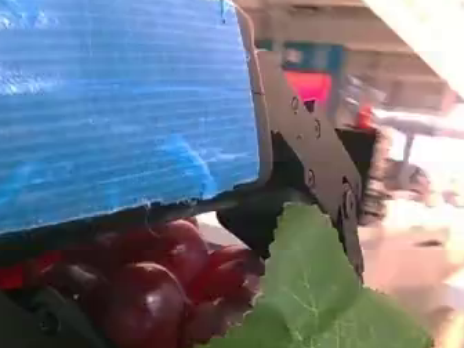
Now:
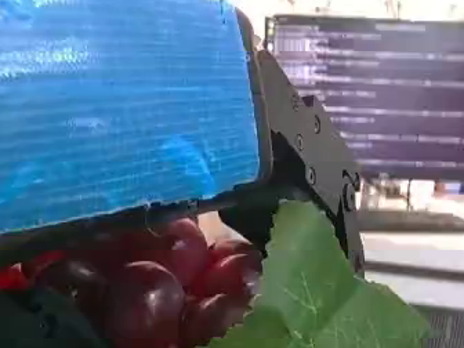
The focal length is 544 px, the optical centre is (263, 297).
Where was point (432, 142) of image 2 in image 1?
out of view
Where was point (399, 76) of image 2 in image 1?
out of view
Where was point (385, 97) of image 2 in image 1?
out of view
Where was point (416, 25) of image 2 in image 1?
out of view
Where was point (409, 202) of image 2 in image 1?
out of view
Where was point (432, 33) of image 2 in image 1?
out of view
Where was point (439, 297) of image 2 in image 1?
out of view
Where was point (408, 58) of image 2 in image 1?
out of view
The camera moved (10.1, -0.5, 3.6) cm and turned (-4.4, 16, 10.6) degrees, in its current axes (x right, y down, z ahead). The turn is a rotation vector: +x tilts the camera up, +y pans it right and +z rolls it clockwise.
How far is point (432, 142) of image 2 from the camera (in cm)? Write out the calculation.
Same point in image 1: out of view, so can't triangulate
Depth by eye ≈ 126.2 cm
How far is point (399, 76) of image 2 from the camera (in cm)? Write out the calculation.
Same point in image 1: out of view, so can't triangulate
Depth by eye ≈ 122.8 cm
